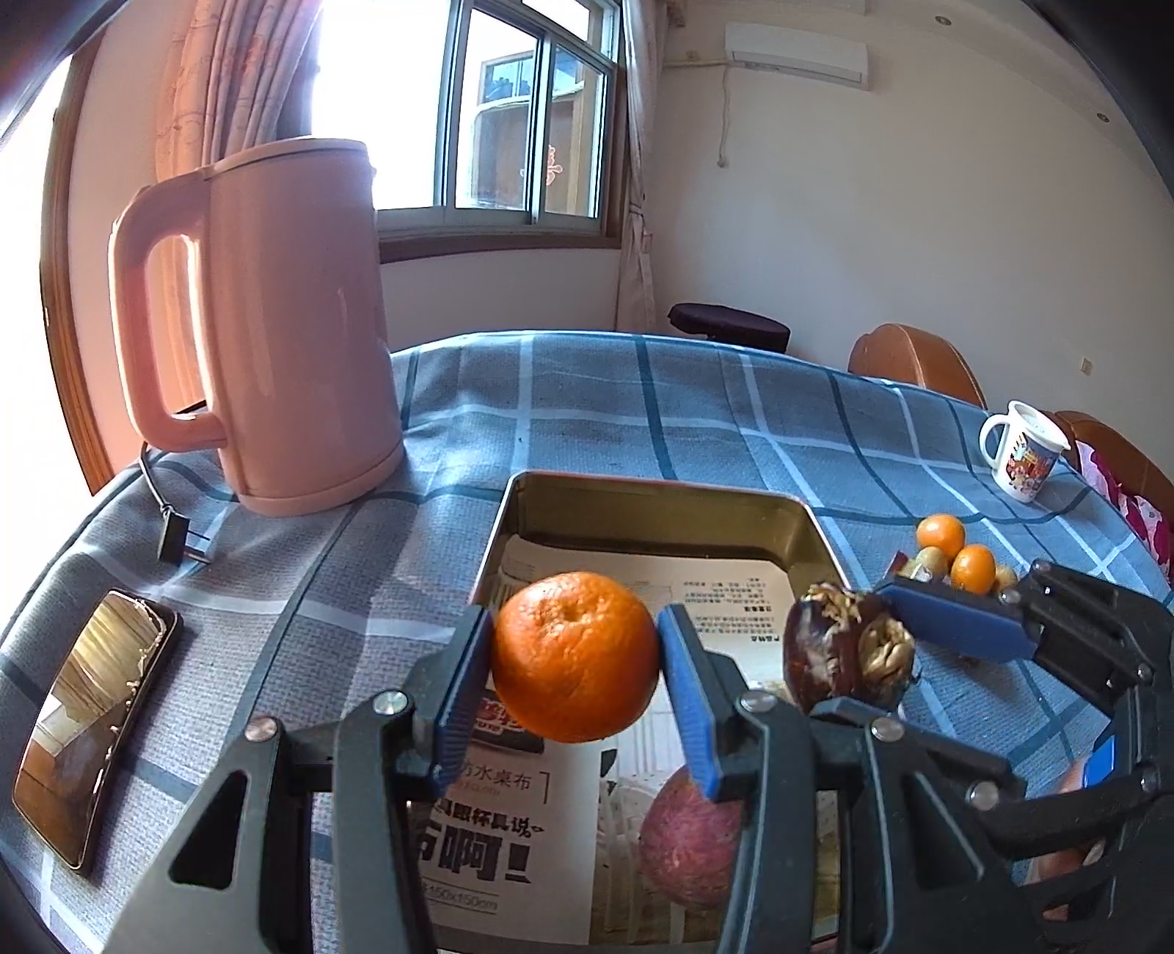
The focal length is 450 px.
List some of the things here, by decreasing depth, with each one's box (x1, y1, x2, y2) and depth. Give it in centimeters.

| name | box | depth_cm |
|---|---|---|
| brown leather chair | [847, 324, 987, 409] | 116.5 |
| pink electric kettle | [109, 137, 404, 516] | 23.0 |
| rectangular metal tray | [471, 471, 847, 605] | 22.8 |
| printed paper sheet | [421, 536, 795, 944] | 11.3 |

